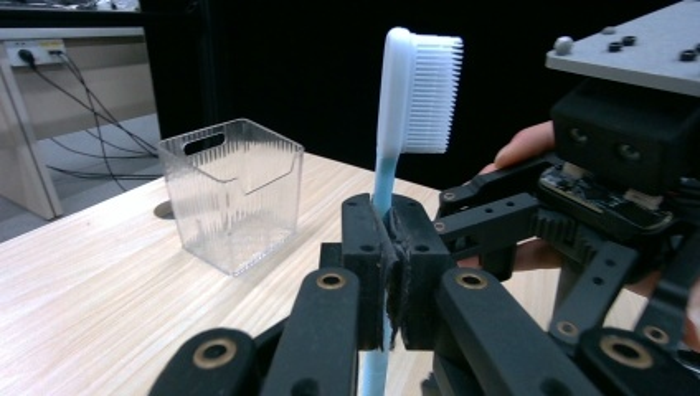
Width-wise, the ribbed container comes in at 0.125 metres.
